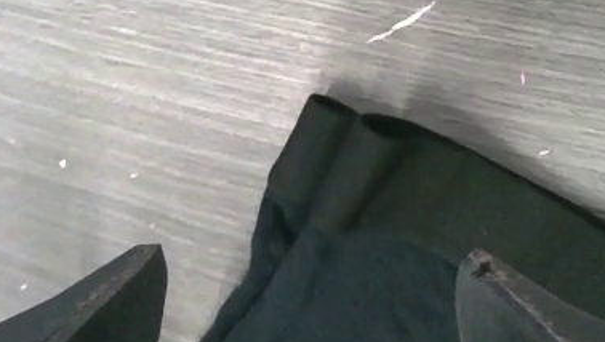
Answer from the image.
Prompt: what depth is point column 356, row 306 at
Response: about 0.252 m

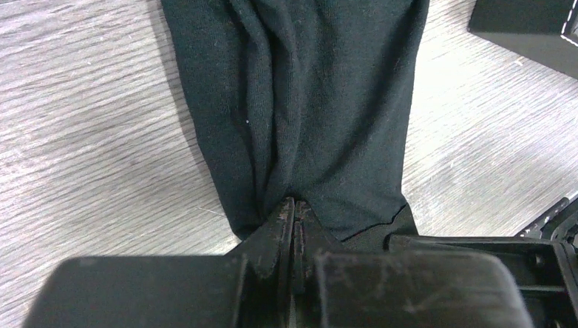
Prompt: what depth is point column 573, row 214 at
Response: about 0.325 m

